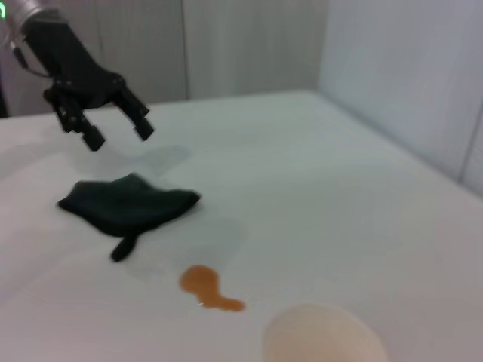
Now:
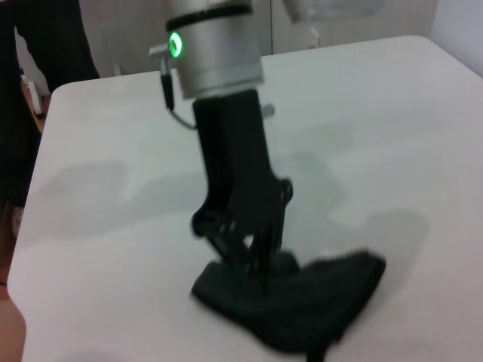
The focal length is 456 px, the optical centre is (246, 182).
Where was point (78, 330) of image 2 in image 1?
[9, 309]
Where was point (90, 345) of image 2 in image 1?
[21, 319]
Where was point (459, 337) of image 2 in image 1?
[337, 290]
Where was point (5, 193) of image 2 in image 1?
out of view
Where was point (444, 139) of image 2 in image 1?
[328, 157]
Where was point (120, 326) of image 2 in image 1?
[48, 303]
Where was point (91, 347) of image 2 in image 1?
[21, 320]
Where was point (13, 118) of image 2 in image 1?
out of view
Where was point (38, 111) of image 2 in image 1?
out of view
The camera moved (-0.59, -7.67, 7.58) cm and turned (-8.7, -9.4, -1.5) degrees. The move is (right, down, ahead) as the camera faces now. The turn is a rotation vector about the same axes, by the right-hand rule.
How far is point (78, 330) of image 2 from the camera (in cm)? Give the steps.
In image 1: (9, 309)
Lens distortion: small
With the camera's turn undone = (9, 309) rotated by (8.7, 9.4, 1.5) degrees = (100, 226)
Shift in y = 226 − 330 = -104 px
Pixels from centre = 226 − 182 = 44 px
Depth = (focal length × move down − pixels from centre × move ahead) / shift = (456 × (-7.67) − 44 × 7.58) / (-104) = (-3497.52 − 333.52) / (-104) = -3831.04 / (-104) = 36.8 cm
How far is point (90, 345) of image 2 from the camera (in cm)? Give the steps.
In image 1: (21, 319)
Lens distortion: small
With the camera's turn undone = (21, 319) rotated by (8.7, 9.4, 1.5) degrees = (111, 236)
Shift in y = 236 − 345 = -109 px
Pixels from centre = 236 − 182 = 54 px
Depth = (focal length × move down − pixels from centre × move ahead) / shift = (456 × (-7.67) − 54 × 7.58) / (-109) = (-3497.52 − 409.32) / (-109) = -3906.84 / (-109) = 35.8 cm
